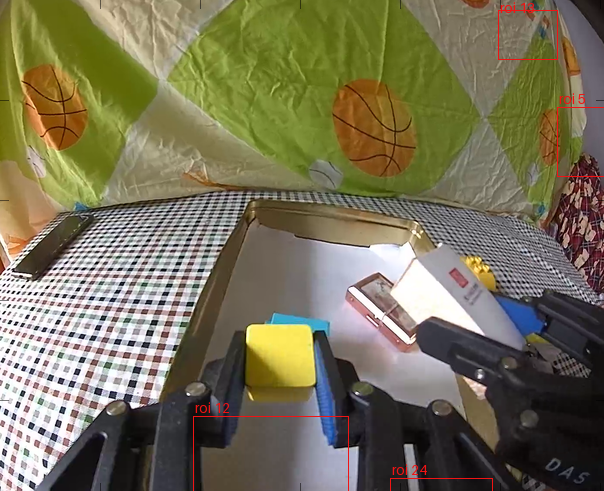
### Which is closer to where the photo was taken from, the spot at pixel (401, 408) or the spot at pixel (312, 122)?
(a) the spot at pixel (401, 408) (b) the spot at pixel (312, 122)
a

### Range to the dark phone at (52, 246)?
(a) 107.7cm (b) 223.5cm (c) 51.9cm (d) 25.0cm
d

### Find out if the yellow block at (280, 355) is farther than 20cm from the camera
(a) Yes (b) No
b

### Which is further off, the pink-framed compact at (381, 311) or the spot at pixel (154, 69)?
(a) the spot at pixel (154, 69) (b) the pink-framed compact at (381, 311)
a

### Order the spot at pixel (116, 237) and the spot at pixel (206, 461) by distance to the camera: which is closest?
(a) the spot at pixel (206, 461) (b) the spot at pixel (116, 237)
a

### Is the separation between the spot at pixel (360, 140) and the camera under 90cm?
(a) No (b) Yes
b

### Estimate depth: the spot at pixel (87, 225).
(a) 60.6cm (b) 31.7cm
b

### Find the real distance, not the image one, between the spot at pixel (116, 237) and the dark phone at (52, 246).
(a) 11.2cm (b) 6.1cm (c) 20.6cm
a

